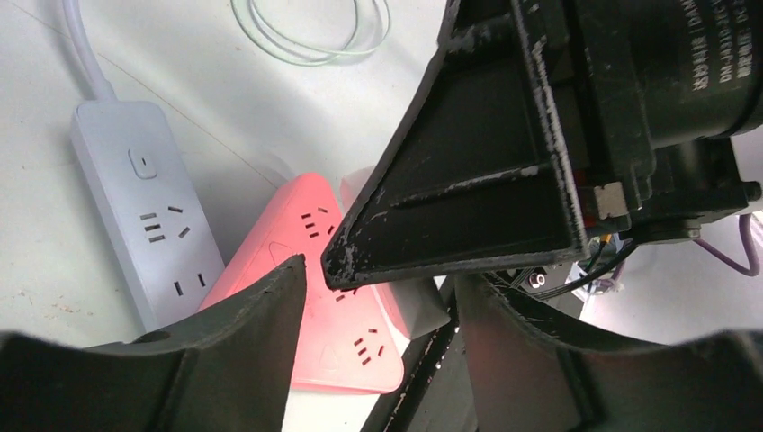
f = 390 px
> If the camera image is displayed rotated a half-turn, which side, right or left, would the coral triangular power strip be on relative to the white square plug adaptor?
left
> Suppose each object is pasted where the other one was. Is the white square plug adaptor now to the right or left of the coral triangular power strip?
right
